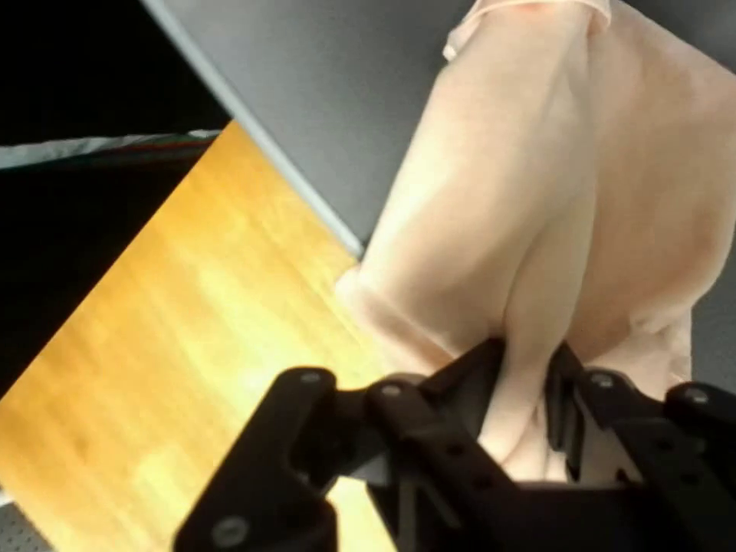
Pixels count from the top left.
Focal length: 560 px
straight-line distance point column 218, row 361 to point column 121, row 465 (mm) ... 201
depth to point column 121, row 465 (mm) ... 586
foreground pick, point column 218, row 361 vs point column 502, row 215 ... point column 502, row 215
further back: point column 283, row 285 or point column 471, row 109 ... point column 283, row 285
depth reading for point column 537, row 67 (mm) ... 168
